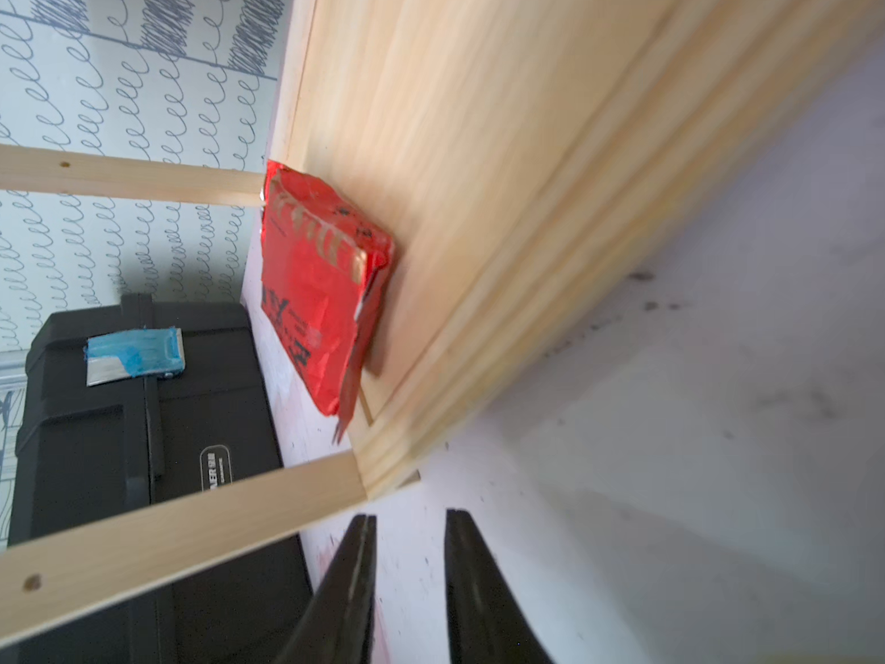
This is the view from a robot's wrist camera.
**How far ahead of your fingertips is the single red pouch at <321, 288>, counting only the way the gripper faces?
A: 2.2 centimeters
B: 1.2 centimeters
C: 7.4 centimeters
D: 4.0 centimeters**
D: 4.0 centimeters

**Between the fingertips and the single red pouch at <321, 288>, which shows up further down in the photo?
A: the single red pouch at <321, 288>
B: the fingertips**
B: the fingertips

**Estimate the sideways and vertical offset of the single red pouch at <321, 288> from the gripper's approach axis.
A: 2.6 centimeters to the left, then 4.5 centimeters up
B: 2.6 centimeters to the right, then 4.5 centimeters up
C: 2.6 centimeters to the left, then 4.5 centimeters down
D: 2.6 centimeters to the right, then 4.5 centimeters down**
A: 2.6 centimeters to the left, then 4.5 centimeters up

